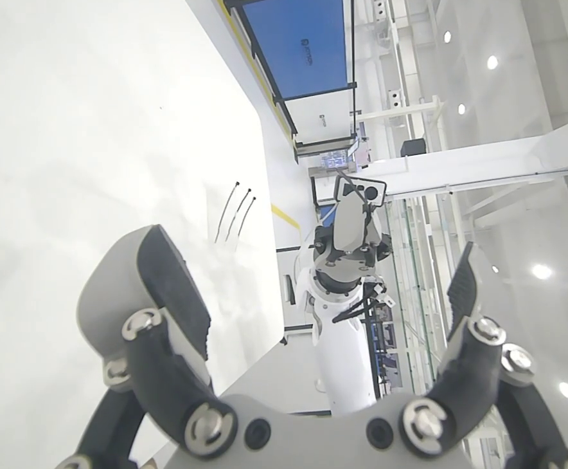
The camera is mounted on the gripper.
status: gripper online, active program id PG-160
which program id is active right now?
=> PG-160
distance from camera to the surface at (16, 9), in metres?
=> Close to 0.20 m.
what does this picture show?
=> a view past a gripper's two open fingers, with a few thin black ties on a white surface and another robot arm in a bright workspace.
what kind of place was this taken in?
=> it looks like a bright indoor lab or workshop with ceiling lights and metal framing.
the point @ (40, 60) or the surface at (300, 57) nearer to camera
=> the point @ (40, 60)
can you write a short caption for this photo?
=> an open gripper near a white table in a robotics workspace.
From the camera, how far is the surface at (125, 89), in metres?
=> 0.29 m from the camera.
